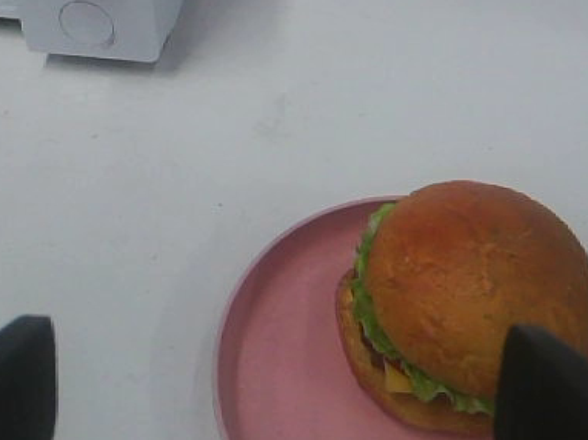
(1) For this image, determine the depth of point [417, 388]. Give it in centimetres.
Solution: 33.7 cm
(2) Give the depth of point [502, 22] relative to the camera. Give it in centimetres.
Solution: 59.0 cm
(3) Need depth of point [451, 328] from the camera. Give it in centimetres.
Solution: 31.5 cm
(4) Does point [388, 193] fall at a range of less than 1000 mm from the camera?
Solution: yes
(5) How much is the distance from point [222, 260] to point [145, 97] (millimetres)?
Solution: 150 mm
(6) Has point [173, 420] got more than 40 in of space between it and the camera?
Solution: no
